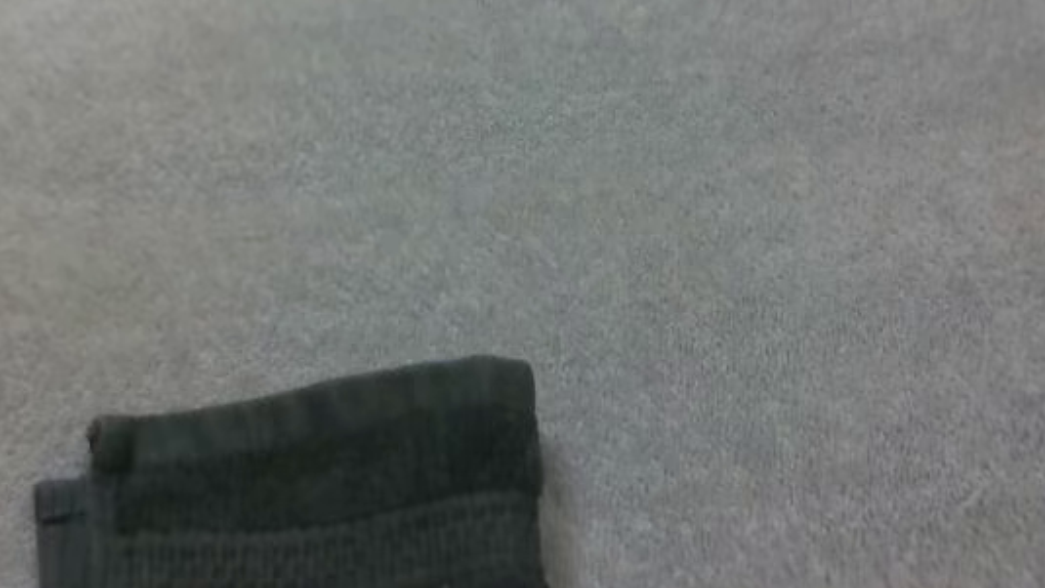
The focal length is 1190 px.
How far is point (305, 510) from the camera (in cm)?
28.9
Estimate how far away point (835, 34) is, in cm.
37.4
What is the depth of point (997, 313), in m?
0.338
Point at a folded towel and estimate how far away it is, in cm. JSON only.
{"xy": [315, 569], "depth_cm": 28.3}
